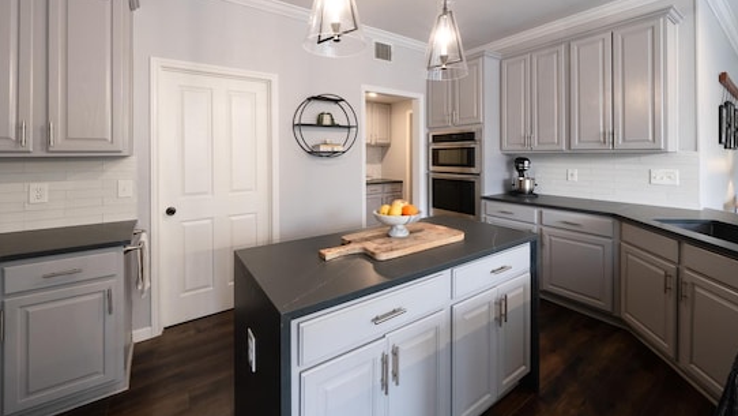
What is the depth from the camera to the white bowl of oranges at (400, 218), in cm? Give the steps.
Opposite edges: (384, 204), (406, 236)
Real size parallel to the image plane: about 19.2 cm
Apparent size = sqrt((406 - 384)^2 + (236 - 204)^2) = 39 px
Focal length: about 330 px
Distance from the camera = focal length * real size / apparent size = 330 * 19.2 / 39 = 162.5 cm
